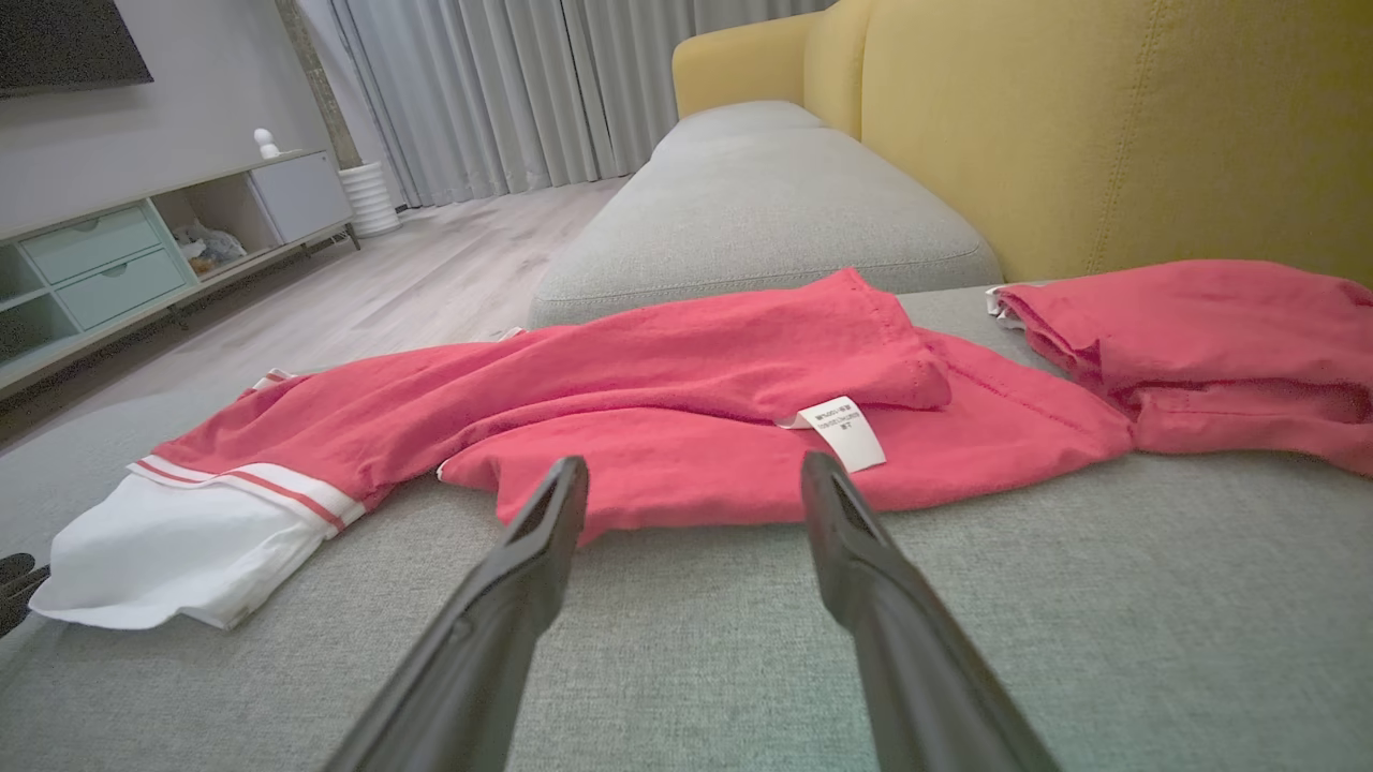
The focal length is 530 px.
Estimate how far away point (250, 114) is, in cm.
248.1
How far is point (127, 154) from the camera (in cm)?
192.6
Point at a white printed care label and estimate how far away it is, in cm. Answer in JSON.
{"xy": [837, 419], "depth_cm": 21.2}
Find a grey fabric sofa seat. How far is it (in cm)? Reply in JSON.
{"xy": [759, 205], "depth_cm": 68.3}
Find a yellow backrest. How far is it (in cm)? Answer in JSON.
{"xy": [1137, 132], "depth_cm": 41.9}
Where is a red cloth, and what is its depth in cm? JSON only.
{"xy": [1218, 344], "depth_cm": 19.8}
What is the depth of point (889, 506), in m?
0.19
